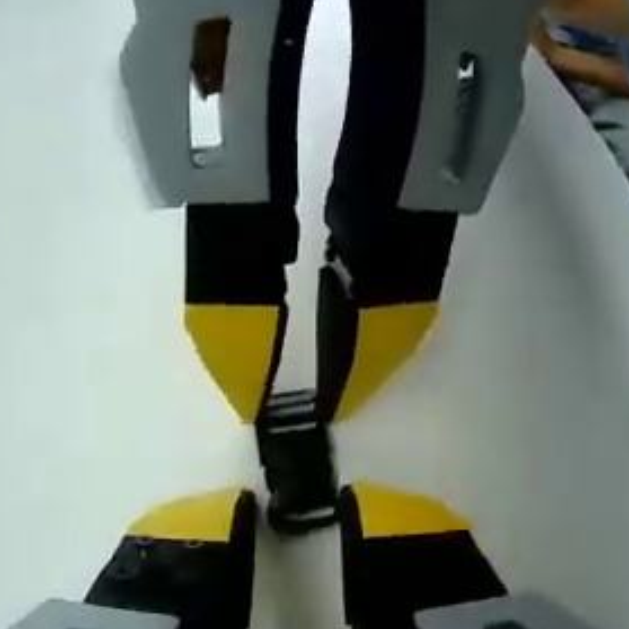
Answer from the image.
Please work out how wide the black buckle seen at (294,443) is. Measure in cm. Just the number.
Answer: 1.9
